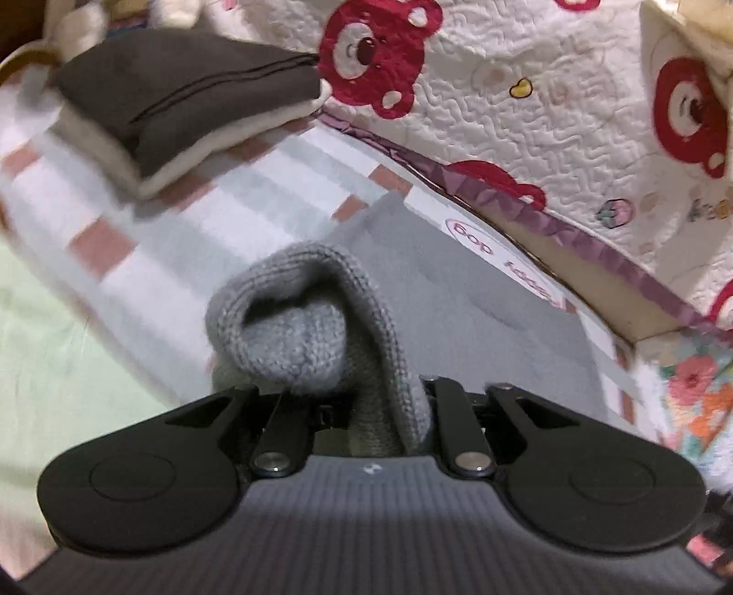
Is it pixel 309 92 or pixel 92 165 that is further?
pixel 309 92

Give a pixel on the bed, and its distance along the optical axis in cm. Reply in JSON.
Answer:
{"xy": [192, 219], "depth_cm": 33.3}

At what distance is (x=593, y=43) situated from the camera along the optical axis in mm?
338

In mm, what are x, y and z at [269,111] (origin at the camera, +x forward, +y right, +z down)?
(419, -142, -241)

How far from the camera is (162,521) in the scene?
1.49 inches

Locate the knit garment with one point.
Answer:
[389,351]

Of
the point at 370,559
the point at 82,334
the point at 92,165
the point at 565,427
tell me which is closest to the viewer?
the point at 370,559

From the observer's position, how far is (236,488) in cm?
5.0

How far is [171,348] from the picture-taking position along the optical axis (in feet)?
0.794

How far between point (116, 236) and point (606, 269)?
775 millimetres

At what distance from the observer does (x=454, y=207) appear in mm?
547

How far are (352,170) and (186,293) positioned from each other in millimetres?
324

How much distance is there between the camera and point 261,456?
6.2 centimetres

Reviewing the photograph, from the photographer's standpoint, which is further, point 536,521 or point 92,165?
point 92,165

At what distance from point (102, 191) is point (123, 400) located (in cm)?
25.8

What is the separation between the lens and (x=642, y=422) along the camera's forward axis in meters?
0.379

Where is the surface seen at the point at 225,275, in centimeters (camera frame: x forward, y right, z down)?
(30.7, -13.9, -0.7)

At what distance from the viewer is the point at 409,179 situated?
55.5cm

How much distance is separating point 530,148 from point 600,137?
128 mm
